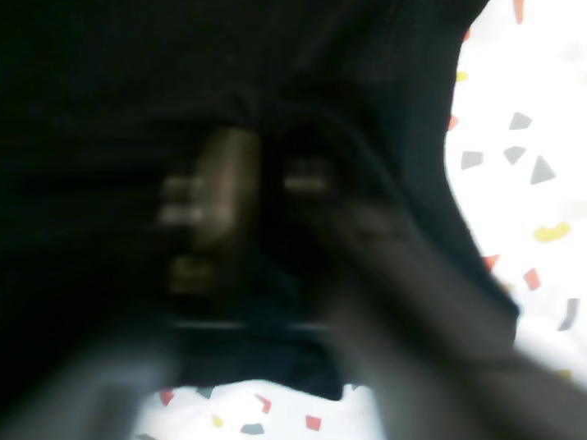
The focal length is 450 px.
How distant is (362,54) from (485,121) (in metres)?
0.051

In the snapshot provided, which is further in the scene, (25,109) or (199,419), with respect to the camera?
(199,419)

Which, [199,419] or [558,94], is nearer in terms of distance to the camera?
[558,94]

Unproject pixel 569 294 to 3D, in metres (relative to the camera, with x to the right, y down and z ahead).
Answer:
(0.103, 0.028, 0.177)

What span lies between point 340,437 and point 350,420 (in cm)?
1.0

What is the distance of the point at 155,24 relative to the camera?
122 mm

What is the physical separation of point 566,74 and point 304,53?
8.5 cm

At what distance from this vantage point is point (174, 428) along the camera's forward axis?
198mm

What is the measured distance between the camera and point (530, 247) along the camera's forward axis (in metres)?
0.169

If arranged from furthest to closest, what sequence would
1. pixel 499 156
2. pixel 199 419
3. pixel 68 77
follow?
pixel 199 419, pixel 499 156, pixel 68 77

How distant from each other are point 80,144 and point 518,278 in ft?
0.526

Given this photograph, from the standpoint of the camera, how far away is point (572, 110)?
0.495 feet

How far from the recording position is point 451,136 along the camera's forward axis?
14.8cm

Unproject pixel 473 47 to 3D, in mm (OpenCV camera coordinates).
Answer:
(54, -53, 139)

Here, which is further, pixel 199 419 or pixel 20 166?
pixel 199 419

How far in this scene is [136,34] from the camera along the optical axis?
0.123m

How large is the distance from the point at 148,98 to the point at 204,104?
0.67 inches

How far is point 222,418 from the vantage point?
0.196 meters

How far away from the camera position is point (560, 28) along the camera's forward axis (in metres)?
0.141

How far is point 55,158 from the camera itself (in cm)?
13.5

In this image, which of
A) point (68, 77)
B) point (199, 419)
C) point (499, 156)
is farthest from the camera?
point (199, 419)

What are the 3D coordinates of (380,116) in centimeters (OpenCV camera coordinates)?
(2.5, -3.1, 13.4)

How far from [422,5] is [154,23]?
0.074 m
